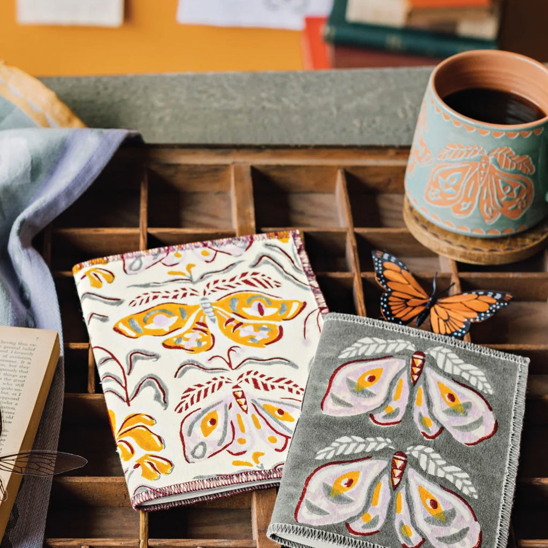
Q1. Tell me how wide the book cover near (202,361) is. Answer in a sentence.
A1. Measured across, the book cover near (202,361) comes to 14.1 cm.

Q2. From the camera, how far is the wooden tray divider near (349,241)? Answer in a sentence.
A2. From the look of it, the wooden tray divider near (349,241) is 77.0 cm from the camera.

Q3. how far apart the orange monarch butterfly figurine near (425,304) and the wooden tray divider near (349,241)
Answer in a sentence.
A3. The wooden tray divider near (349,241) lies at a distance from the orange monarch butterfly figurine near (425,304) of about 8.0 cm.

